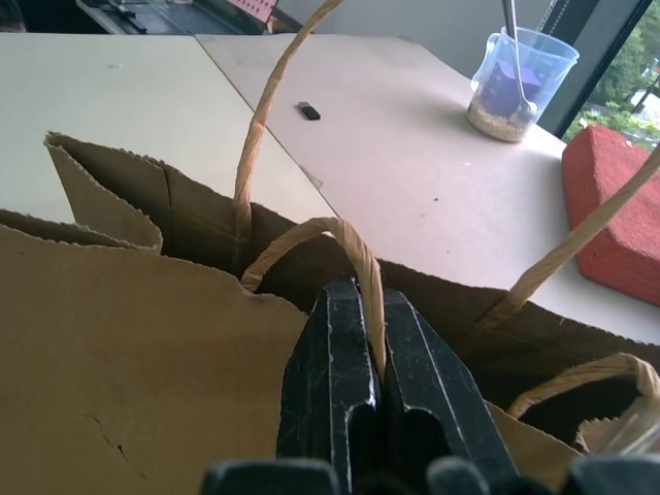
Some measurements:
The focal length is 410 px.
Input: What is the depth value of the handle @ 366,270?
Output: That's 0.074 m.
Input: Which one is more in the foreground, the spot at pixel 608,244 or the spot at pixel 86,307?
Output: The spot at pixel 86,307, by the look of it.
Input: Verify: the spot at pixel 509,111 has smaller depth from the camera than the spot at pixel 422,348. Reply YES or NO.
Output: NO
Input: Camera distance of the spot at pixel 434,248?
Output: Approximately 0.321 m.
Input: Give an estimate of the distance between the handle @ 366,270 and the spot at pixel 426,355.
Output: About 0.018 m, straight-line.
